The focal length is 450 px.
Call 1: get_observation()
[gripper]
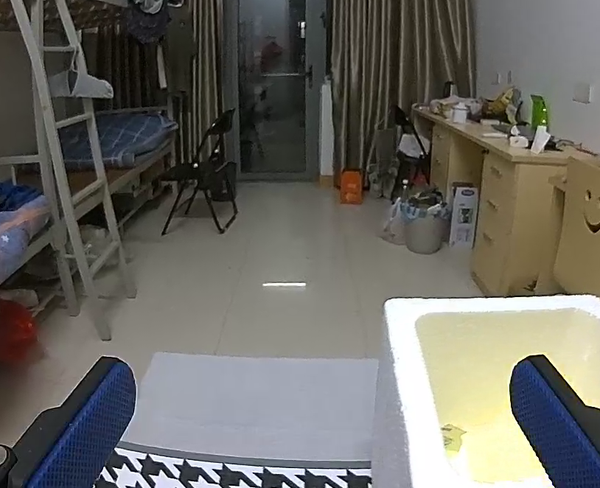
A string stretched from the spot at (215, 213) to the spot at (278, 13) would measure 181 centimeters.
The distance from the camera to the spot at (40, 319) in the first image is 188 centimeters.
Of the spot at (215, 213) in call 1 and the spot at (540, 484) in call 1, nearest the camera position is the spot at (540, 484) in call 1.
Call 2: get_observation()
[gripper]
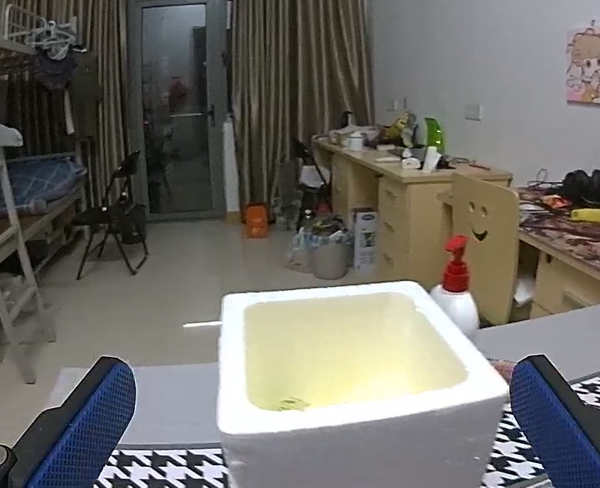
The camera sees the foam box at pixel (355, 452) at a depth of 24 centimeters.
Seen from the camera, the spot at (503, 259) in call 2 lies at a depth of 120 centimeters.
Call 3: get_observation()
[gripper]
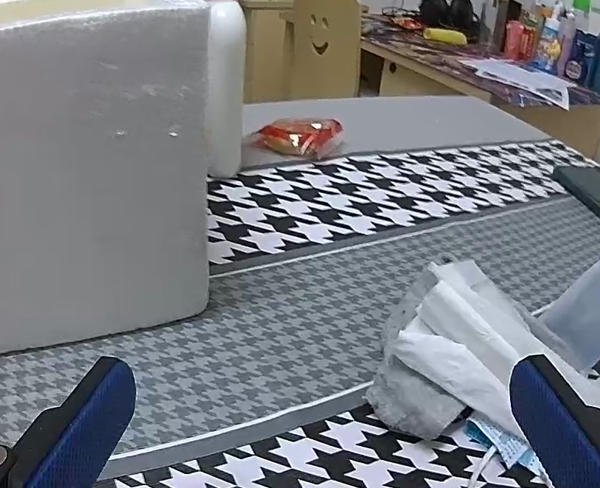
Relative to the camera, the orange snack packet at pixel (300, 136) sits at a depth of 41 centimeters.
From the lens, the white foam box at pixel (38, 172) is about 16 centimeters away.
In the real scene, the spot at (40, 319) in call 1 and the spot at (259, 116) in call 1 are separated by 261 centimeters, point to point.
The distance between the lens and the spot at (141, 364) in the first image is 166 centimeters.
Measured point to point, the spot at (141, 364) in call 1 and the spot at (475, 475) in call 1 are 159 centimeters apart.
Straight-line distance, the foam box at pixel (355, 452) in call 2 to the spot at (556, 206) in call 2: 133 centimeters.
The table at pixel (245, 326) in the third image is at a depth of 24 centimeters.
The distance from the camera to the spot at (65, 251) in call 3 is 19 centimeters.
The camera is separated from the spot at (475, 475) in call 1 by 29 centimeters.
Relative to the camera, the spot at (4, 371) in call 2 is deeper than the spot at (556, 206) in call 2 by 42 centimeters.
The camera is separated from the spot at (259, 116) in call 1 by 385 centimeters.
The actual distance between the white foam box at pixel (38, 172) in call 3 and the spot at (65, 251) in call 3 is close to 4 centimeters.
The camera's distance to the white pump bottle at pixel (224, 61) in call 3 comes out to 32 centimeters.
